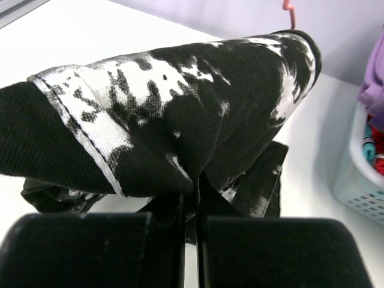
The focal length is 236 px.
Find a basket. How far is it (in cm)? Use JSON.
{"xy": [359, 174], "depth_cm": 27.0}
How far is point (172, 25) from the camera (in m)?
0.566
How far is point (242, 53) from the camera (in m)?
0.146
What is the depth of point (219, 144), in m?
0.134
